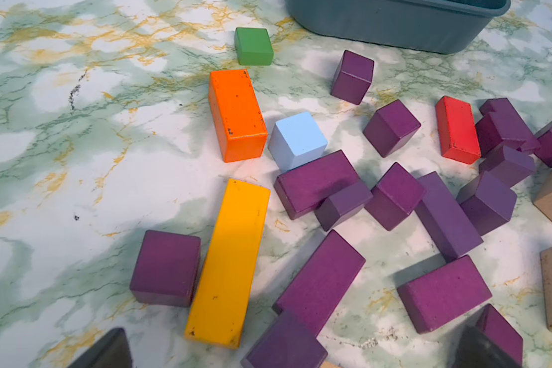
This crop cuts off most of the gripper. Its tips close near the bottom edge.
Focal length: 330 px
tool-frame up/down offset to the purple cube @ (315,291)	71mm down
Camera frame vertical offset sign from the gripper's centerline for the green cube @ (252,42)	up
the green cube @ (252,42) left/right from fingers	31mm left
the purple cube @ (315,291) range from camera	201mm
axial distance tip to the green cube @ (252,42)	249mm
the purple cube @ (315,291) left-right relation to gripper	right
